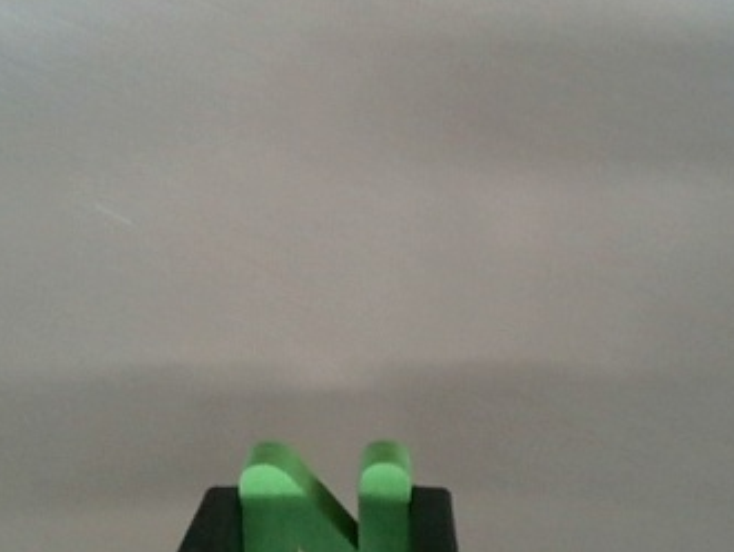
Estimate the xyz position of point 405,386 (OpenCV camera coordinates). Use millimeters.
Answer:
(10, 27, 212)

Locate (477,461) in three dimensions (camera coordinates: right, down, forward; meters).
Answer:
(0.028, 0.046, 0.218)

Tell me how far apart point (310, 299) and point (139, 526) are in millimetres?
76

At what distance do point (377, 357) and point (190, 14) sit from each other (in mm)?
90

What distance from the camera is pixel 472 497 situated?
22.1 cm

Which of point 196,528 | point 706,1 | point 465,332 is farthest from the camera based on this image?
point 465,332

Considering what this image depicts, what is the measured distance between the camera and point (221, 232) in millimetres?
201

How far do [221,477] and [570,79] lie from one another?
12.9cm

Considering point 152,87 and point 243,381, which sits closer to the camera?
point 152,87

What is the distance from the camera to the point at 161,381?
8.36 inches

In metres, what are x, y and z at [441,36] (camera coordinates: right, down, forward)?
(0.016, -0.053, 0.188)

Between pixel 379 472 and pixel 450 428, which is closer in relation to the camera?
pixel 379 472

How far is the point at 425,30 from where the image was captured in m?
0.19

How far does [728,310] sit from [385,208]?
86 mm

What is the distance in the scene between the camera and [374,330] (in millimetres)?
208

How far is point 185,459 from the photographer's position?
0.717 ft

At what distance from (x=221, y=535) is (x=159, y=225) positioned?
0.271 feet

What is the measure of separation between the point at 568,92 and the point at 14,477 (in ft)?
0.54

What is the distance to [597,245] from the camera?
0.660 feet

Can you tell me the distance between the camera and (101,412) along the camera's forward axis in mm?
215

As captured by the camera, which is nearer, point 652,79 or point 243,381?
point 652,79

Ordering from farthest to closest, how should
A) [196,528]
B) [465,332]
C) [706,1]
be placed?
1. [465,332]
2. [706,1]
3. [196,528]

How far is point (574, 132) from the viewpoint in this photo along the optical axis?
0.635ft
